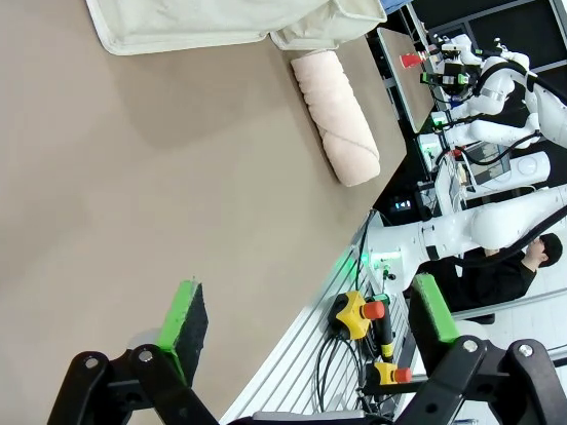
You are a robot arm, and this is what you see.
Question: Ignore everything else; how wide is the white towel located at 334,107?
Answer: 2.8 in

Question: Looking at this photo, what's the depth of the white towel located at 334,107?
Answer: 21.4 in

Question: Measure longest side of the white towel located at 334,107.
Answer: 8.2 in

